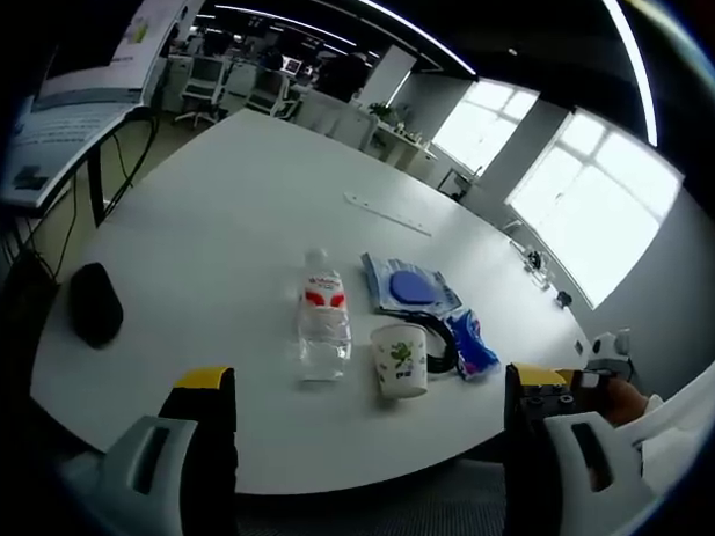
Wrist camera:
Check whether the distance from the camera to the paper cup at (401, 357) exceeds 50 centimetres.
no
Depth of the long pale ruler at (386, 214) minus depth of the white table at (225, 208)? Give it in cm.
roughly 30.0 centimetres
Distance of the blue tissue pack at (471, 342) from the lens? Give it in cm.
roughly 39.9 centimetres
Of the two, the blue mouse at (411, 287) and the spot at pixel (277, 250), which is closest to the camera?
the spot at pixel (277, 250)
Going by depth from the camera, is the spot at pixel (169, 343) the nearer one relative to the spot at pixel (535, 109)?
yes
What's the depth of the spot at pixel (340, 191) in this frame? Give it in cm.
roughly 63.0 centimetres
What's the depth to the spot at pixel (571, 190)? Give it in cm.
roughly 181.4 centimetres
